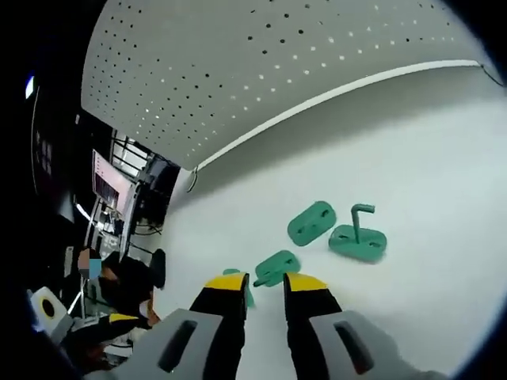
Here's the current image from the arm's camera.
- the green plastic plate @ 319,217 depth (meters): 0.13
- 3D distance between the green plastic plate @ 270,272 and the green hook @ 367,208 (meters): 0.10
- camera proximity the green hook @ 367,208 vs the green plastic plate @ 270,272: green hook
